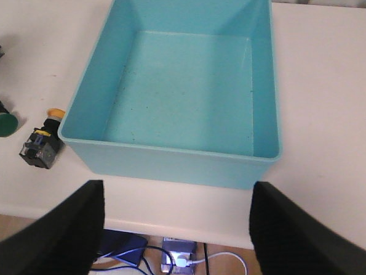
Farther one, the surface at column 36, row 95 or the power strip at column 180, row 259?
the power strip at column 180, row 259
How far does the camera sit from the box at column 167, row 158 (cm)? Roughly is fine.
approximately 33cm
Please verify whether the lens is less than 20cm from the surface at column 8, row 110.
no
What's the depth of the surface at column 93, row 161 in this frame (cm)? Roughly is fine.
approximately 37cm
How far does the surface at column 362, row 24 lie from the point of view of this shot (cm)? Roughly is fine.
approximately 57cm
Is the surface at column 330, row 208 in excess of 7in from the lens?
yes
